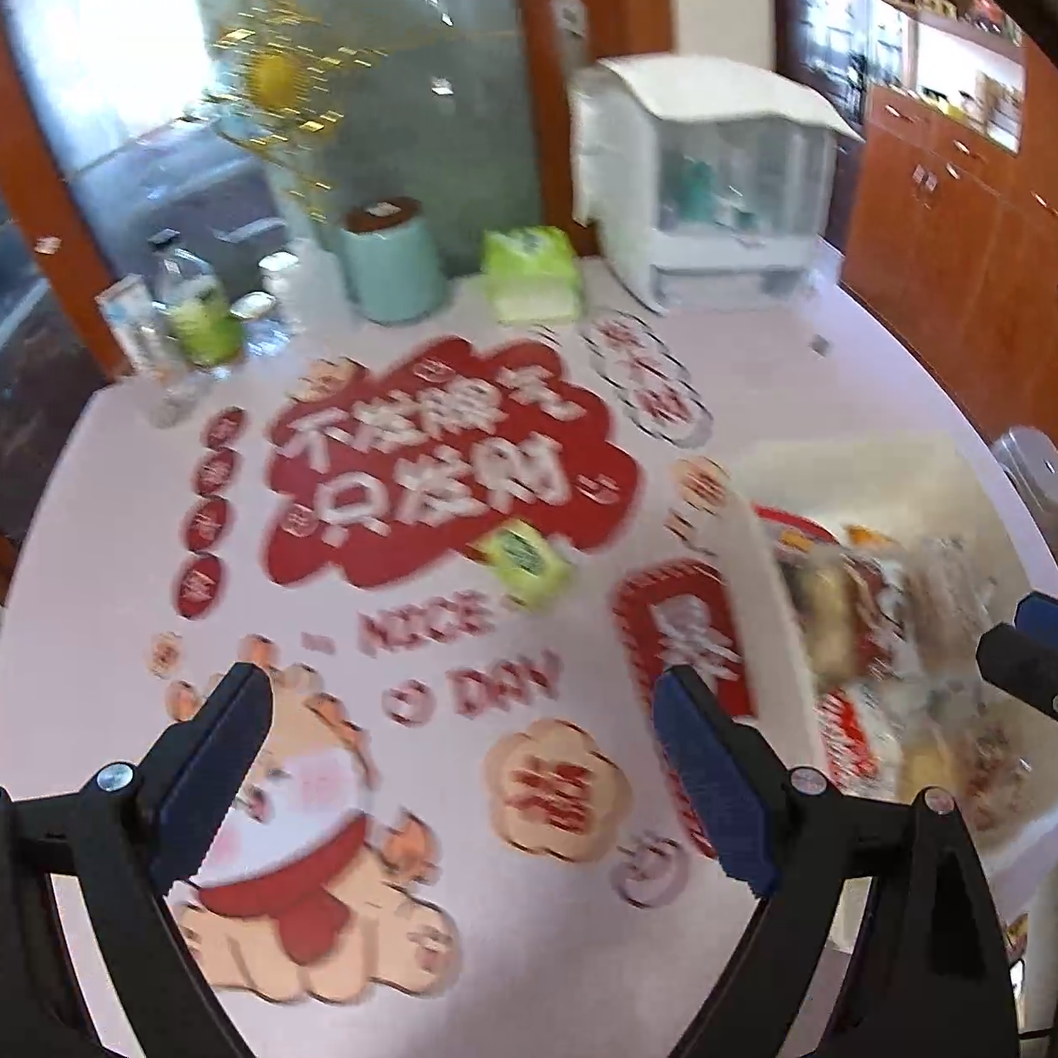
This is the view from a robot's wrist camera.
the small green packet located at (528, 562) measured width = 0.045 metres
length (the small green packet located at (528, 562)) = 0.064 metres
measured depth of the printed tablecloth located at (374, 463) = 0.465 metres
